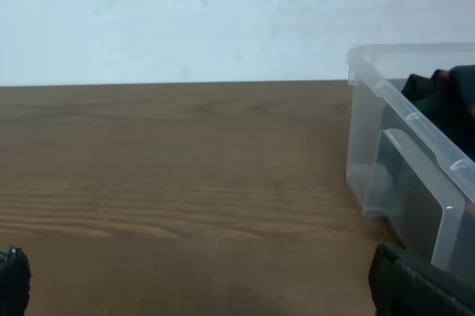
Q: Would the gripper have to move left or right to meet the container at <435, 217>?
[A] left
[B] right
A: B
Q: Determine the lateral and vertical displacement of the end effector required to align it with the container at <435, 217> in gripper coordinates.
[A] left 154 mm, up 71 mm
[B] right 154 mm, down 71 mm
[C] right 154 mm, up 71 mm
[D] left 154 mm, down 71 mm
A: B
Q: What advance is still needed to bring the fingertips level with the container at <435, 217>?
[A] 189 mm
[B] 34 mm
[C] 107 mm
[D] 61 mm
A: C
